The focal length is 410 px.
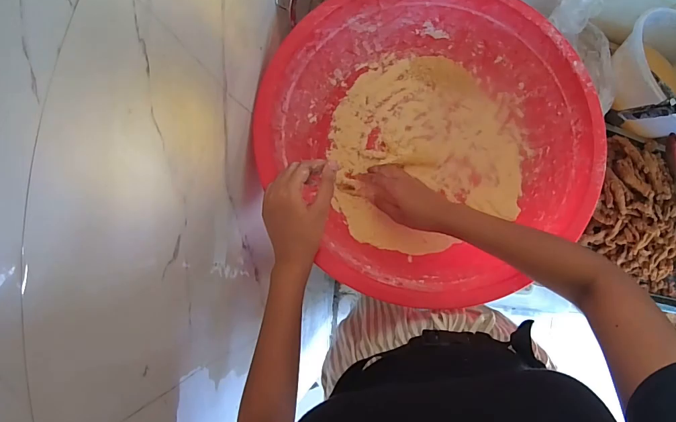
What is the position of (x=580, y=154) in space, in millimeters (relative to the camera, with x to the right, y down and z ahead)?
(319, -87, 481)

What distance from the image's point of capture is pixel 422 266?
55.7 centimetres

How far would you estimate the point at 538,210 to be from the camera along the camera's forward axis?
539mm

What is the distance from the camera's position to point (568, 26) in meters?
0.49

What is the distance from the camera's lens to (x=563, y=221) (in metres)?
0.47

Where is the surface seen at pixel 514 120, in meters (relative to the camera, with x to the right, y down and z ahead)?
(0.278, -0.155, 0.613)

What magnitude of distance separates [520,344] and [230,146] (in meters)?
0.38

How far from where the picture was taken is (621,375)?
243 millimetres

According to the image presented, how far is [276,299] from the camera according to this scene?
439 millimetres

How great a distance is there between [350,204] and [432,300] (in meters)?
0.22

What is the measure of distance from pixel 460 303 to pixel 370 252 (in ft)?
0.51

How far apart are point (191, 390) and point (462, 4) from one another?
593 mm

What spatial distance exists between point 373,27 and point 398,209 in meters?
0.28

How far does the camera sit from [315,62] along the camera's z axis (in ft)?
1.84

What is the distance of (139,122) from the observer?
0.27m

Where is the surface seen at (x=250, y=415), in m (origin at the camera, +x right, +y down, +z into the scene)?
(-0.098, 0.215, 0.395)

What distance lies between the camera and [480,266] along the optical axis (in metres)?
0.52

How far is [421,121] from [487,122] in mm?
111
